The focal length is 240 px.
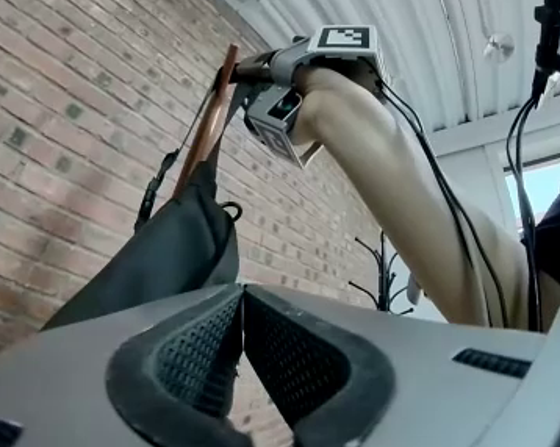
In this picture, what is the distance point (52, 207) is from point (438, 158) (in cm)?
260.9

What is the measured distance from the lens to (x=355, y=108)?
18.5cm

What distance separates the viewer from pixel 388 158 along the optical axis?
0.597ft

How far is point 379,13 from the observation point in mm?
1049

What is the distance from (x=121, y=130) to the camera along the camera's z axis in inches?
17.85

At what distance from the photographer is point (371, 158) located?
18.6 centimetres

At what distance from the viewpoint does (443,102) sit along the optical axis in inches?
65.39

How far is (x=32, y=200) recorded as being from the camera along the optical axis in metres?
0.306

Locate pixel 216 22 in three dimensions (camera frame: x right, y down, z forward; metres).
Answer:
(-0.239, -0.825, 0.726)

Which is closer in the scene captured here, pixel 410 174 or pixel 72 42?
pixel 410 174

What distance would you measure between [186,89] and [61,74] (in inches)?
14.52

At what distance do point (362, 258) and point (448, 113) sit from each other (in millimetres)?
1484

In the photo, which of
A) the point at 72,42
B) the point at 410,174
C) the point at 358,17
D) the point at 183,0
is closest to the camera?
the point at 410,174

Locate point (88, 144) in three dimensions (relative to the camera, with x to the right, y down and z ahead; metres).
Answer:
(-0.418, -0.158, 0.393)

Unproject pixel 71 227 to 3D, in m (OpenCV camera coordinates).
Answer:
(-0.415, 0.028, 0.372)

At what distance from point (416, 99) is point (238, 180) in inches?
69.76

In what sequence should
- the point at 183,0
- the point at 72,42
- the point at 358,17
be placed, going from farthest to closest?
the point at 358,17
the point at 183,0
the point at 72,42

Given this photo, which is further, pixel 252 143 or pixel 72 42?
pixel 252 143

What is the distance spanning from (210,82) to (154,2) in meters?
0.353

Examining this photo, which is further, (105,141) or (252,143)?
(252,143)

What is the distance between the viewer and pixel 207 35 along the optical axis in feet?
2.239

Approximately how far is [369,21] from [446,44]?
0.595 m

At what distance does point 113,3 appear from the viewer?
38.3 centimetres
